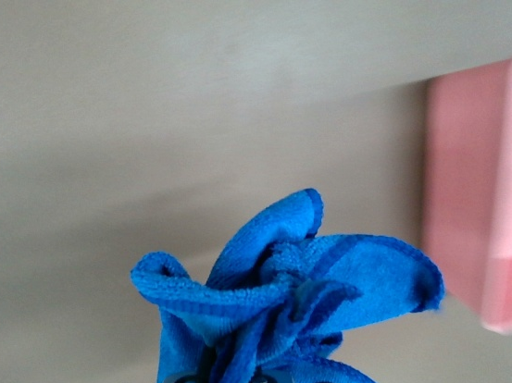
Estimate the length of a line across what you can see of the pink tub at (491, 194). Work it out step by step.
True span ≈ 23.7 cm
Edges: (487, 66), (487, 327)
Span in the image = 327 − 66 = 261 px
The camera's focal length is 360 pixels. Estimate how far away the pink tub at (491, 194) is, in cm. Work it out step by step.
Distance = focal length × true span ÷ span in the image = 360 × 23.7 ÷ 261 = 32.7 cm
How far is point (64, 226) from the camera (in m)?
0.307
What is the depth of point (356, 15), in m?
0.312
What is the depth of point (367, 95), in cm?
33.6
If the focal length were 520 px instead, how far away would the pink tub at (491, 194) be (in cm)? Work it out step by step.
Distance = focal length × true span ÷ span in the image = 520 × 23.7 ÷ 261 = 47.2 cm
